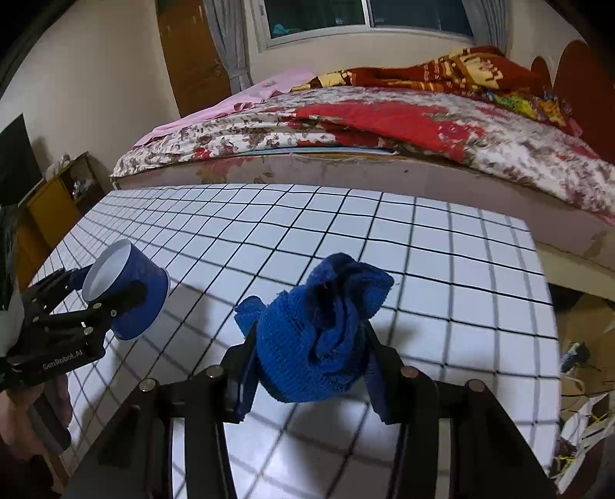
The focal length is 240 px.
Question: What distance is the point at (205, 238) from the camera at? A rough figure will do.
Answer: roughly 12 in

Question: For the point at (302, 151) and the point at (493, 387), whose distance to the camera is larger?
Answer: the point at (302, 151)

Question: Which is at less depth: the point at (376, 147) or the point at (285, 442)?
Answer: the point at (285, 442)

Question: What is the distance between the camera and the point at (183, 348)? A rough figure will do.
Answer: roughly 7 in

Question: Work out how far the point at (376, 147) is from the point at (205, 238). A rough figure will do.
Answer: roughly 11 in

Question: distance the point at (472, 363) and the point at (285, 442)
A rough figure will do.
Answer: roughly 6 in

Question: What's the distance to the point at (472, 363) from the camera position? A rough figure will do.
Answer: roughly 5 in

